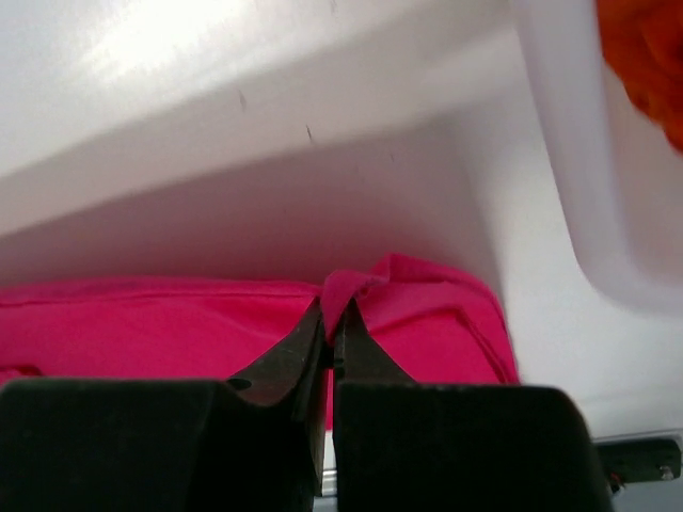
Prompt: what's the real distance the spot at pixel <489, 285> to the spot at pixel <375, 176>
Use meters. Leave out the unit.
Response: 0.109

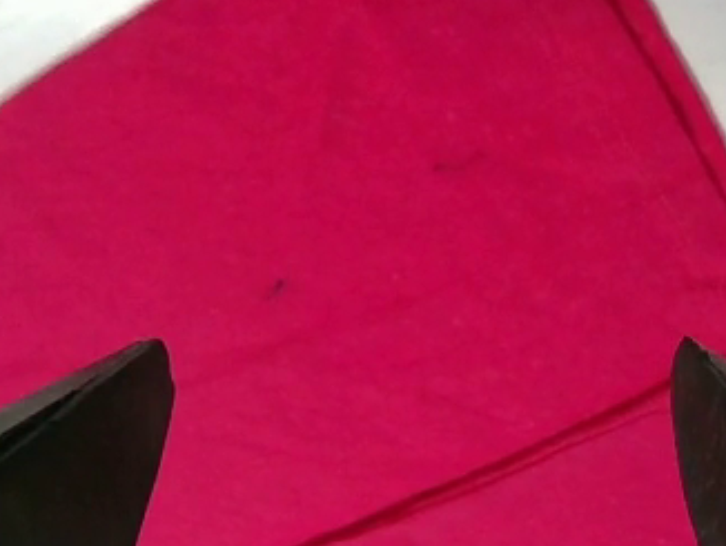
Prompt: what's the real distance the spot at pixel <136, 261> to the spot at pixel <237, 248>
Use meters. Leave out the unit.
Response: 0.038

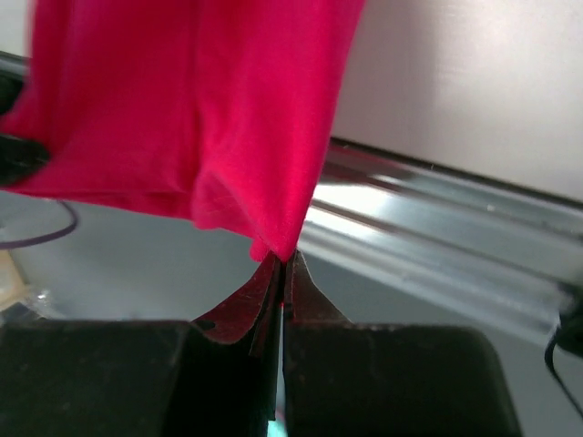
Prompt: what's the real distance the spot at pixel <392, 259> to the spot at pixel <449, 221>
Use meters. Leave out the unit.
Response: 0.049

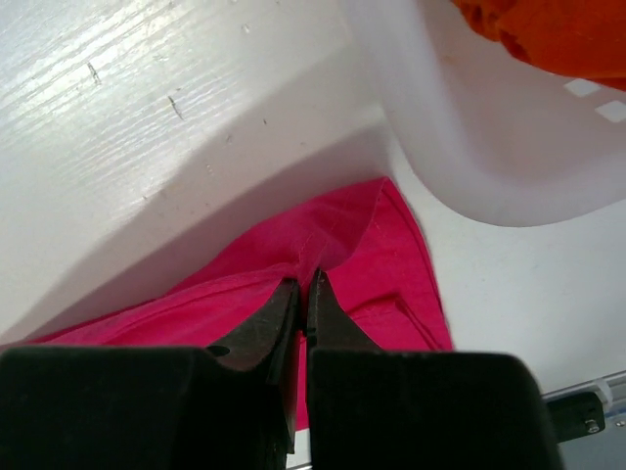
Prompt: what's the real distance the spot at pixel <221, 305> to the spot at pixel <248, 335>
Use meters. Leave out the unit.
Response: 0.162

